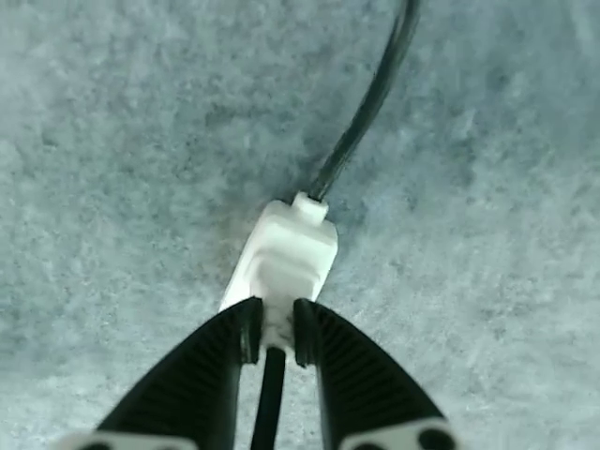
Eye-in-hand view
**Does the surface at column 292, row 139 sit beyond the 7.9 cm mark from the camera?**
Yes

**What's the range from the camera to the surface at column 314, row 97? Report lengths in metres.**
Roughly 0.11 m.

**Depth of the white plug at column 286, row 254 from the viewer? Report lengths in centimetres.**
I'd estimate 12 cm.

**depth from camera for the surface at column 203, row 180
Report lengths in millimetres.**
I'd say 129 mm.

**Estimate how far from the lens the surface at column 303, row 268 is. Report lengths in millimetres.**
Around 124 mm.

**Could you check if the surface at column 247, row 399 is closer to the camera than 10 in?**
Yes

